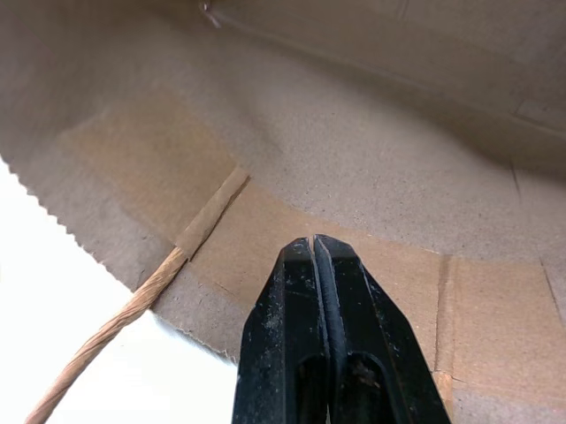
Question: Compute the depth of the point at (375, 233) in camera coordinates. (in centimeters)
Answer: 13.3 cm.

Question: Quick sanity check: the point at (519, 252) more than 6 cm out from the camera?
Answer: Yep.

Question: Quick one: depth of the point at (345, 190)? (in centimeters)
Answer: 14.5 cm.

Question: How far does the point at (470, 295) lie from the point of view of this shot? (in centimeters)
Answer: 11.7 cm.

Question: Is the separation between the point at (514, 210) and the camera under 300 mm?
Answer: Yep.

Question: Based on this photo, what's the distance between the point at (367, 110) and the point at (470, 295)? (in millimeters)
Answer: 102 mm.

